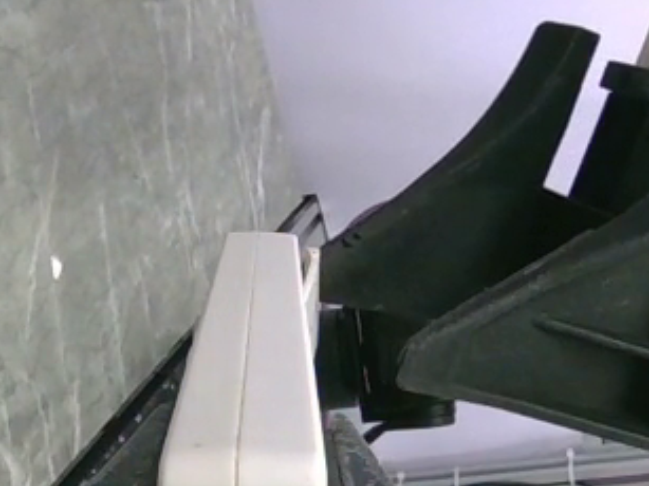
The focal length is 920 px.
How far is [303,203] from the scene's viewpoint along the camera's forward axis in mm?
808

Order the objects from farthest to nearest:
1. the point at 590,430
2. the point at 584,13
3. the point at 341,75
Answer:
the point at 341,75 > the point at 584,13 > the point at 590,430

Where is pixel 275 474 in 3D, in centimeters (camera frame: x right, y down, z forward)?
(-0.6, 2.6, 10.1)

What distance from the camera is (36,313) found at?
0.359 m

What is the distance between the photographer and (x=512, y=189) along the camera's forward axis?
283mm

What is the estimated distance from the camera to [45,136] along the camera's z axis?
39.4cm

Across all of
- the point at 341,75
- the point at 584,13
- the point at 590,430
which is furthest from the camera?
the point at 341,75

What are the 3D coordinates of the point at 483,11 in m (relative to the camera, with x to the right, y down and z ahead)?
(0.128, -0.186, 0.763)

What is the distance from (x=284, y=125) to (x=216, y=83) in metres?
0.158

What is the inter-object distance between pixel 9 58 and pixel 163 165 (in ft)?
0.482

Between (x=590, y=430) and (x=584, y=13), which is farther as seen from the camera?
(x=584, y=13)

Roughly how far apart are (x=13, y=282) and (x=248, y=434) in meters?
0.264

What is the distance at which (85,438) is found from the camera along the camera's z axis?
37.6 cm

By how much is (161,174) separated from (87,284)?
12.2 cm

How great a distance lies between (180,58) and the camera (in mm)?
571

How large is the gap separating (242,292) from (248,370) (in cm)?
4.3

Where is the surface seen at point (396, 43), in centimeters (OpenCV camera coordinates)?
(5.9, -16.6, 78.3)

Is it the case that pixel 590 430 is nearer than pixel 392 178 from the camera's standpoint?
Yes

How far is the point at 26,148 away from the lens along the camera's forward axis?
0.377 meters

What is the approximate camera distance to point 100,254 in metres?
0.422

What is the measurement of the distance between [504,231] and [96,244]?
209 millimetres

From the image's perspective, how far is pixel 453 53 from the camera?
776 millimetres
